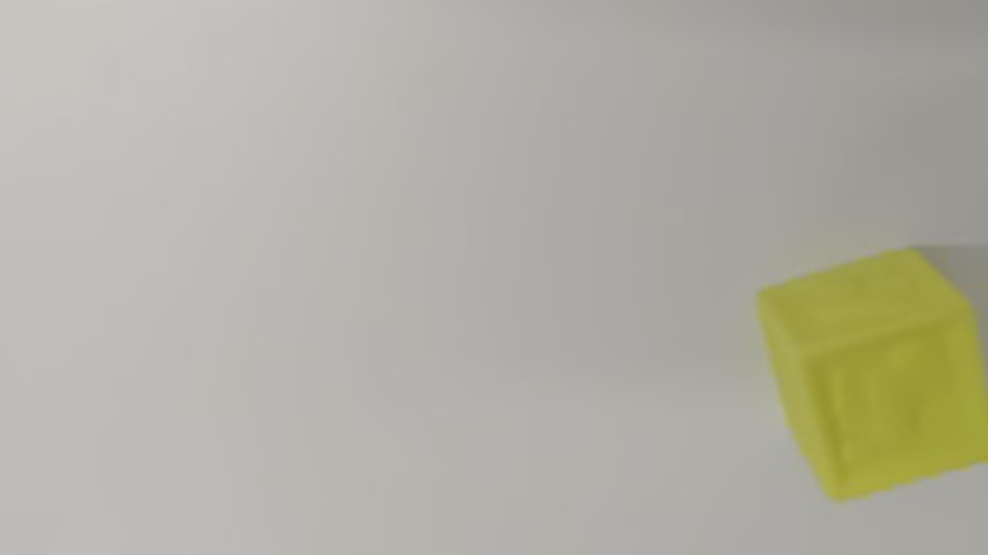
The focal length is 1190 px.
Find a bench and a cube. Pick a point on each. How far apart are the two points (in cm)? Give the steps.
Bench: at (270, 161), depth ≈ 39.2 cm
Cube: at (880, 374), depth ≈ 36.8 cm
Gap in the image plane ≈ 20.4 cm
Depth gap = 39.2 - 36.8 = 2.4 cm
Straight-line distance = √(gap in the image plane² + depth gap²) = √(20.4² + 2.4²) = 20.5 cm
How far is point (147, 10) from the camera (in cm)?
37.7
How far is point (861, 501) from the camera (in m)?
0.435
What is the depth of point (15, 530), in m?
0.435
